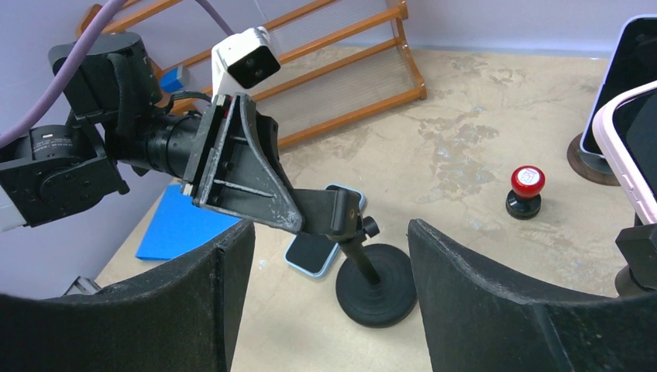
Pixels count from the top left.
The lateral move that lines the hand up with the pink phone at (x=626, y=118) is 12.3 centimeters to the right.
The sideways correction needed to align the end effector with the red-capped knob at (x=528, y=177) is 22.6 centimeters to the right.
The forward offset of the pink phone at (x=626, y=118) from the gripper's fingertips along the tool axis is 2.9 centimeters.
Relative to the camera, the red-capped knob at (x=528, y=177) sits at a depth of 38.9 centimeters.
